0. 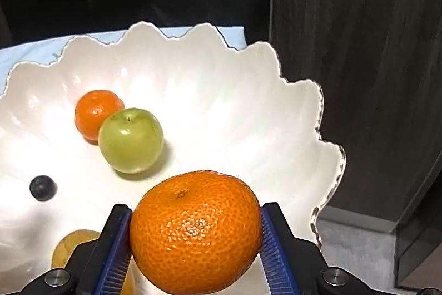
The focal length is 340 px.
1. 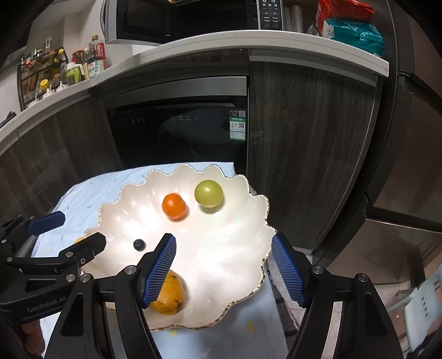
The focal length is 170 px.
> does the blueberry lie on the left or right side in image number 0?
left
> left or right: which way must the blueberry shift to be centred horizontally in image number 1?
right
